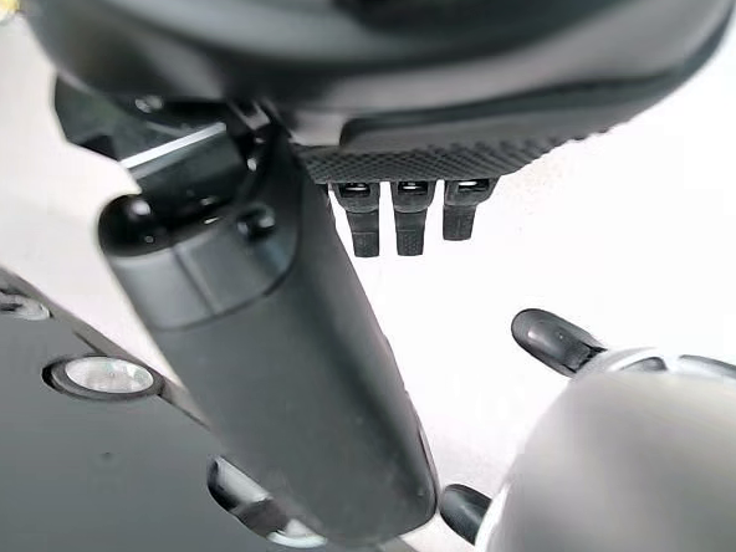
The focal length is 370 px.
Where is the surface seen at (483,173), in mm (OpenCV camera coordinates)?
(25, -23, 83)

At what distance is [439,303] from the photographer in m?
0.583

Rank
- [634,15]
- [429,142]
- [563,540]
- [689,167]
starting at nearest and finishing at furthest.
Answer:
[634,15]
[429,142]
[563,540]
[689,167]

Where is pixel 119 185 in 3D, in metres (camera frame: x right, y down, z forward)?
(-0.618, -0.225, 0.927)

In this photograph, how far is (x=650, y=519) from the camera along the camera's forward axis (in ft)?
0.382

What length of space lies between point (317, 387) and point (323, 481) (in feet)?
0.081

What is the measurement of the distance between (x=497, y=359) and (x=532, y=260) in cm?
15.3

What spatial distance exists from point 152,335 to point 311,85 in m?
0.051

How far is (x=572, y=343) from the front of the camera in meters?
0.490

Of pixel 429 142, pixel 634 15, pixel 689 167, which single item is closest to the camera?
pixel 634 15

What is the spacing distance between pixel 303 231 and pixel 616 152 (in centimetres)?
57.9

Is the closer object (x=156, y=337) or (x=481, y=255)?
(x=156, y=337)

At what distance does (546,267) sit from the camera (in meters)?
0.527

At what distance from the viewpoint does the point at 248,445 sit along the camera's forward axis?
74 millimetres

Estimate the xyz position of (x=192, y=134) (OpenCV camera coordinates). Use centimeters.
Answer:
(-2.9, -2.3, 6.2)

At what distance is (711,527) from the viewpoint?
0.112 metres

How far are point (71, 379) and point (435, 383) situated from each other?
0.711 m

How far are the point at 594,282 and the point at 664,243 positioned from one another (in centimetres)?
9.3

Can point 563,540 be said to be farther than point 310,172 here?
Yes

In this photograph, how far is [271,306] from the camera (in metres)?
0.061

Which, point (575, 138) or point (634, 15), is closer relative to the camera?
point (634, 15)

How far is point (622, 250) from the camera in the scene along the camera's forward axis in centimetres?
49.5

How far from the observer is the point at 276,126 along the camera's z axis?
0.220 ft
